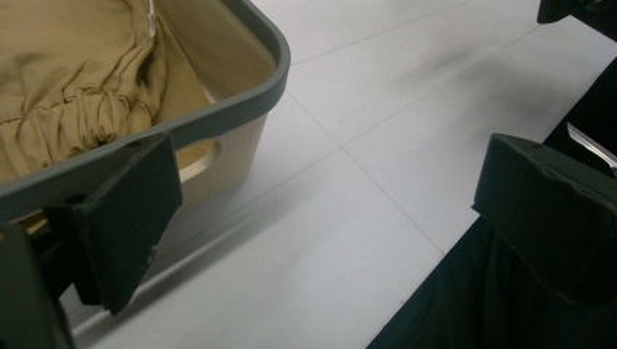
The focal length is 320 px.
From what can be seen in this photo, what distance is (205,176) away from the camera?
0.512ft

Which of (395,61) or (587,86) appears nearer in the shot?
(395,61)

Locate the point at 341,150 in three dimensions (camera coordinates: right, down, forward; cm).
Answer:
(2.6, -1.8, 24.0)

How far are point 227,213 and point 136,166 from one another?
0.123 metres

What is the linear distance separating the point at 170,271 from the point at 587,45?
2.095ft

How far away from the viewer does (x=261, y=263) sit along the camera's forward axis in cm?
17.8

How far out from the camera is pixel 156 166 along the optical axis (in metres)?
0.078

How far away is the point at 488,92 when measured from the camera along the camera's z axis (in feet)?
1.112

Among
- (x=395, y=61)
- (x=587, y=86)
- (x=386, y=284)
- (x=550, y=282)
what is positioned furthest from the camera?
(x=587, y=86)

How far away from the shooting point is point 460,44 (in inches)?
14.98

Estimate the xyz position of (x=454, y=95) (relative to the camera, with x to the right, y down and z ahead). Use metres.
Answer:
(0.151, -0.080, 0.321)

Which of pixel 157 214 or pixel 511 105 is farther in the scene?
pixel 511 105

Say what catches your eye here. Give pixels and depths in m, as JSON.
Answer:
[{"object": "cloth", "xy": [72, 80], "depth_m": 0.165}]

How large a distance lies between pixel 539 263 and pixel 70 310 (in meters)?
0.182

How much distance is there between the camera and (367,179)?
0.760 ft

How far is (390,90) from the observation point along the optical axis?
0.974 feet

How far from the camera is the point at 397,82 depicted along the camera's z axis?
30.7 cm

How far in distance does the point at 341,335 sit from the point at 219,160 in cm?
11.2
